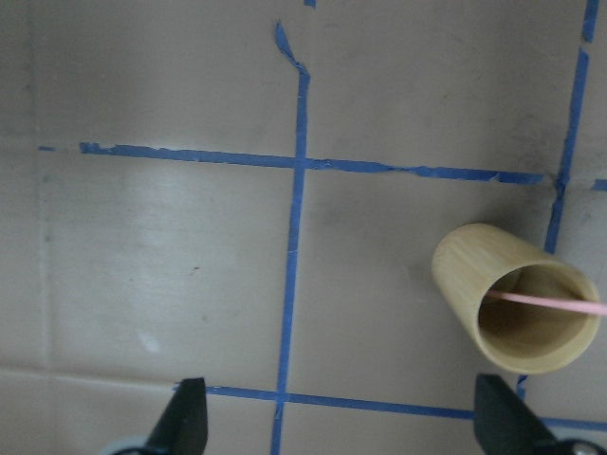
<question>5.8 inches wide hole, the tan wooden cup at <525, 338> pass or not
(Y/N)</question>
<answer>Y</answer>
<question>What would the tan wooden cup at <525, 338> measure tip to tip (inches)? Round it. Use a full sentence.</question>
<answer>Taking its longest dimension, the tan wooden cup at <525, 338> measures about 5 inches.</answer>
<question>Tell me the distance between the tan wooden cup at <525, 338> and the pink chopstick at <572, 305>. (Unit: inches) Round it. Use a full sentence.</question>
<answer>The pink chopstick at <572, 305> lies at a distance from the tan wooden cup at <525, 338> of about 2 inches.</answer>
